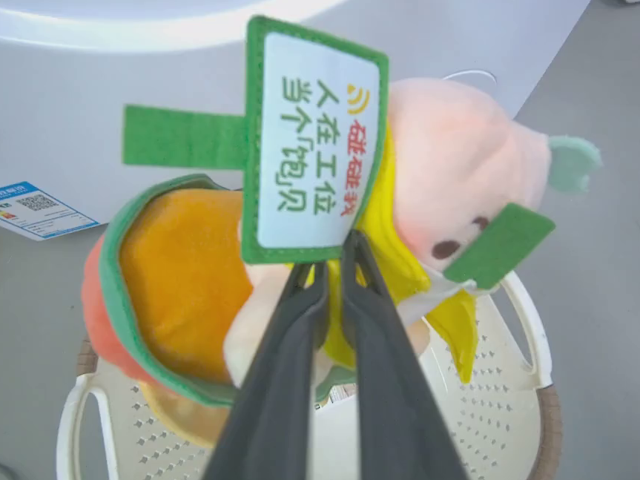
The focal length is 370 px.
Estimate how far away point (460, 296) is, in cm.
13.0
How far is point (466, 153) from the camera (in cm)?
9.8
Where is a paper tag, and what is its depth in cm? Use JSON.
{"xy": [315, 108], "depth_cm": 8.0}
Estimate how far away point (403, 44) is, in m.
0.300
